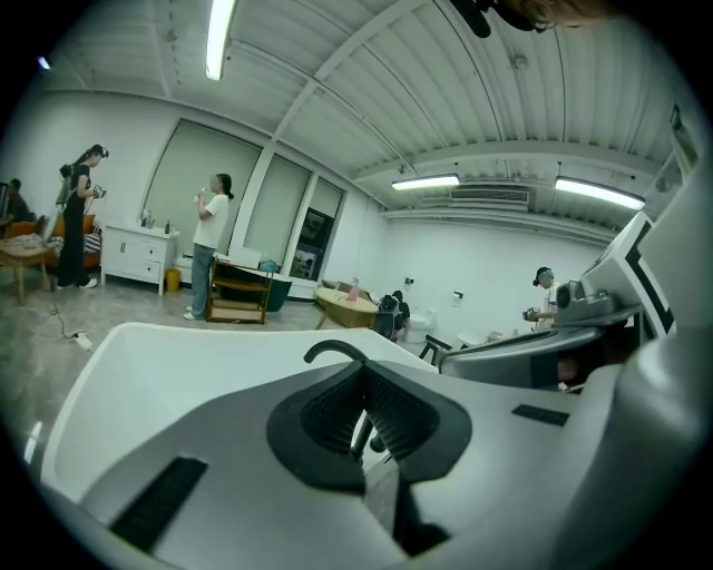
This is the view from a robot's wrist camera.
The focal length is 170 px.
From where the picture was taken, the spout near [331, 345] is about 34 centimetres away.
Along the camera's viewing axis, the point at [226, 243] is 225 centimetres out.
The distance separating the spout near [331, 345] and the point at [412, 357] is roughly 82 centimetres.
